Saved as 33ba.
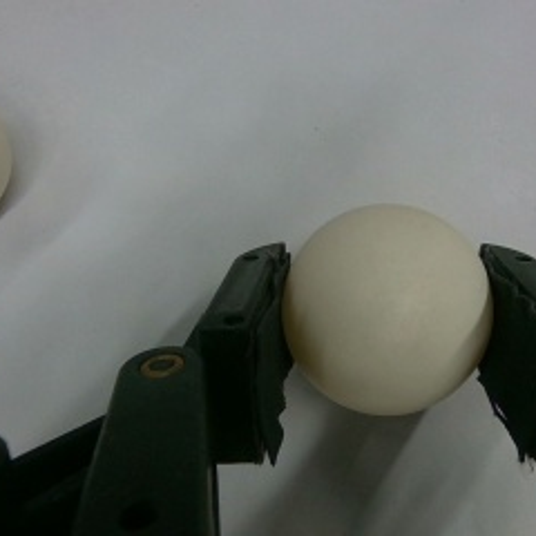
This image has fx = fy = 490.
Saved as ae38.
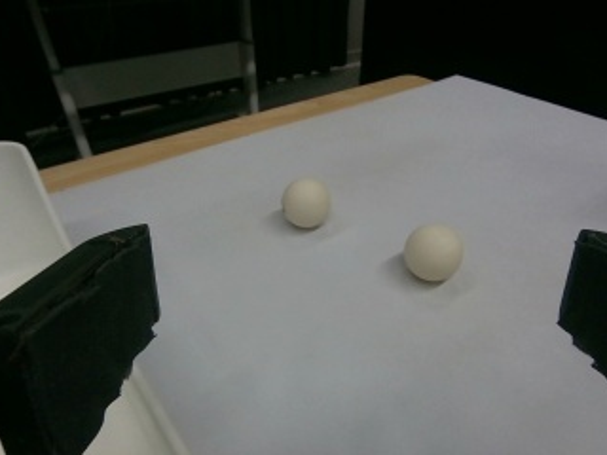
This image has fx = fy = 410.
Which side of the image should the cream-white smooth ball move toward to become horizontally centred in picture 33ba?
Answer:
left
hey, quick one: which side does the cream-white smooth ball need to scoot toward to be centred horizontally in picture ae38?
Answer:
left
